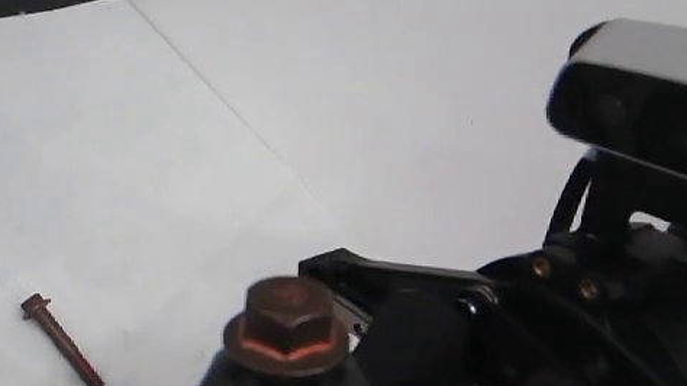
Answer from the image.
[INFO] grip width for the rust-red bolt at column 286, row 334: 0.018 m
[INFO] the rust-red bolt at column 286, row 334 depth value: 0.102 m
